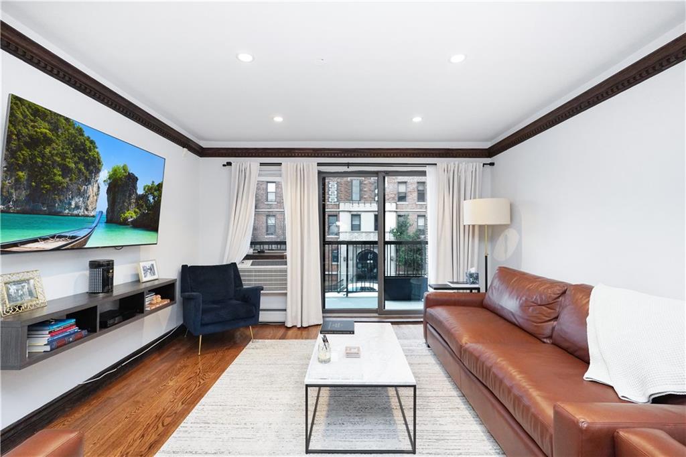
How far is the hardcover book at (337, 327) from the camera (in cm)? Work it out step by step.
Opposite edges: (321, 326), (354, 326)
True span ≈ 29.6 cm
Span in pixels = 354 - 321 = 33 px
Focal length ≈ 300 px
Depth = focal length * true span / span in pixels = 300 * 29.6 / 33 = 269.1 cm
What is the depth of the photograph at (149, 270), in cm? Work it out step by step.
Opposite edges: (145, 261), (149, 281)
True span ≈ 19.1 cm
Span in pixels = sqrt((149 - 145)^2 + (281 - 261)^2) = 20 px
Depth = focal length * true span / span in pixels = 300 * 19.1 / 20 = 286.5 cm
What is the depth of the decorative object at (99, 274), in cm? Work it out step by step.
Opposite edges: (100, 259), (100, 293)
True span ≈ 25.8 cm
Span in pixels = 293 - 259 = 34 px
Depth = focal length * true span / span in pixels = 300 * 25.8 / 34 = 227.6 cm
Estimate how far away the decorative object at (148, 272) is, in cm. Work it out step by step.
Opposite edges: (145, 261), (149, 281)
True span ≈ 19.0 cm
Span in pixels = sqrt((149 - 145)^2 + (281 - 261)^2) = 20 px
Depth = focal length * true span / span in pixels = 300 * 19.0 / 20 = 285.0 cm
